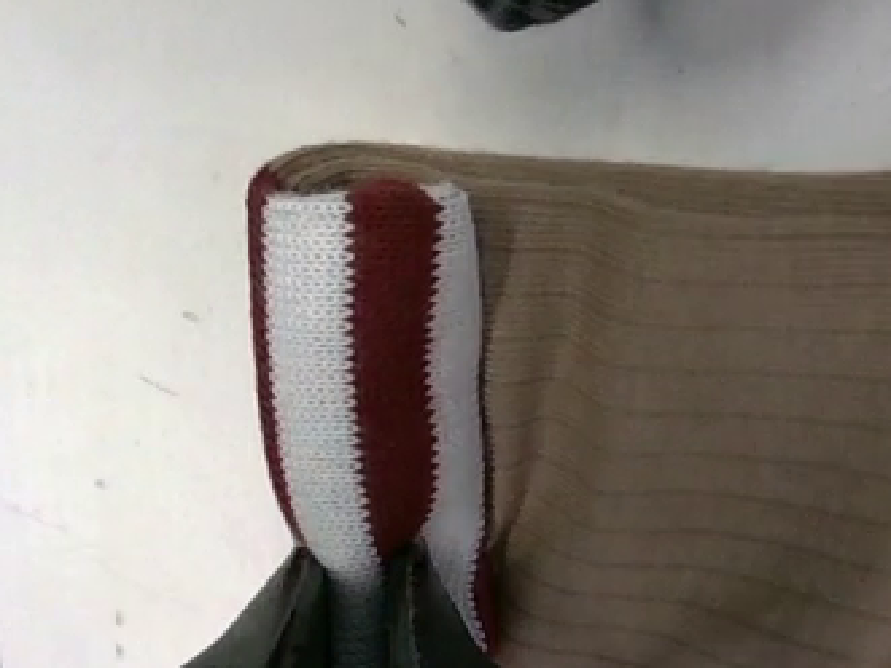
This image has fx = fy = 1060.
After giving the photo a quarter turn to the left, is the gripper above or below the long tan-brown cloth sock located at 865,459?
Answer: below
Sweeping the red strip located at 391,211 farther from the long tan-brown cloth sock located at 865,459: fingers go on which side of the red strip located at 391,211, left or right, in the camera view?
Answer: right
